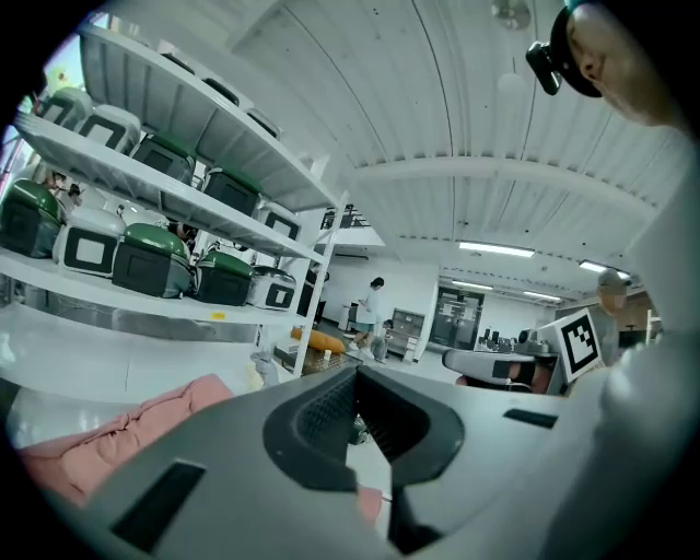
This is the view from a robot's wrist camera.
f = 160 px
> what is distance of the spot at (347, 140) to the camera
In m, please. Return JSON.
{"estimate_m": 1.536}
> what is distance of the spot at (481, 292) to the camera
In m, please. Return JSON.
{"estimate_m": 4.934}
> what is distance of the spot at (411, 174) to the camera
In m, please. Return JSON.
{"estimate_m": 1.579}
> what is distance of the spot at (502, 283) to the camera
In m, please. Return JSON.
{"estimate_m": 3.762}
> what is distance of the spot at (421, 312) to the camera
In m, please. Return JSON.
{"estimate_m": 4.203}
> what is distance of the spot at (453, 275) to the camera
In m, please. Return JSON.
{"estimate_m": 4.536}
